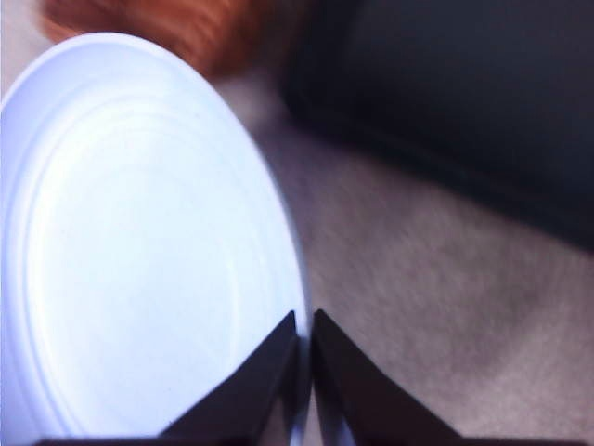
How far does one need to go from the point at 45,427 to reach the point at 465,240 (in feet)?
0.74

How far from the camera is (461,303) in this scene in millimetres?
204

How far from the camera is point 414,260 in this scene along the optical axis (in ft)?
0.71

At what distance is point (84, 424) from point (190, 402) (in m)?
0.07

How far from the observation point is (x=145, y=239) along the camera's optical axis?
184 millimetres

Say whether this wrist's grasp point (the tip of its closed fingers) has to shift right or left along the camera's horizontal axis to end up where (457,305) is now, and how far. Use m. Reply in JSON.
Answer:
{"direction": "right", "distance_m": 0.074}

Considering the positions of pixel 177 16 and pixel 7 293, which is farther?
pixel 177 16

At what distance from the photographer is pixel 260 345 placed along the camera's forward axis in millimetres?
97

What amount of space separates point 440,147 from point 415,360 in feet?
0.36

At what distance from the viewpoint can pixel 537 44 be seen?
20.0cm

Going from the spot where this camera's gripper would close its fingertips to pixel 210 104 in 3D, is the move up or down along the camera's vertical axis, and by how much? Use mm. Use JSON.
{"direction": "up", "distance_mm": 74}

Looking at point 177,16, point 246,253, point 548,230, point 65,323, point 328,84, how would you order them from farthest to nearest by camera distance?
point 177,16 > point 328,84 > point 65,323 > point 548,230 > point 246,253

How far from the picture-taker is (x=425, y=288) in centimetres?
21.4

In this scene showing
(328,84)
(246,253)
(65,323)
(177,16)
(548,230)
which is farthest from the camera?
(177,16)

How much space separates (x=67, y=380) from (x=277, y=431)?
17.1 cm

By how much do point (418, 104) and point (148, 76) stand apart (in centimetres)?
13.6

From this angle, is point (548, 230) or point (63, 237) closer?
point (548, 230)

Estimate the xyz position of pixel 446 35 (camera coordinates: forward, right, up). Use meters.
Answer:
(0.223, 0.076, 0.099)

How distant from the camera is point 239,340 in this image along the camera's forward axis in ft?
0.53

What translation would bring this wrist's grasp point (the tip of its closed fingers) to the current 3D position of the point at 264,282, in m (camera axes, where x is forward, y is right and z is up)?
(0.030, -0.015, 0.007)

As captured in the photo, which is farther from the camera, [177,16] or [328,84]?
[177,16]

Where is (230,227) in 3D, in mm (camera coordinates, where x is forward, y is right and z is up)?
(163, -29, -2)

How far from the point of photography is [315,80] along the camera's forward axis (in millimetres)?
259

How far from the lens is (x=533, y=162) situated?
0.19 meters

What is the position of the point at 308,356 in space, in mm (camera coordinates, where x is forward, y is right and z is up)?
(104, 1, -33)

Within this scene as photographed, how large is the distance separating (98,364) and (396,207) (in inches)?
6.57

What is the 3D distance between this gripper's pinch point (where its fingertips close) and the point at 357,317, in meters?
0.11
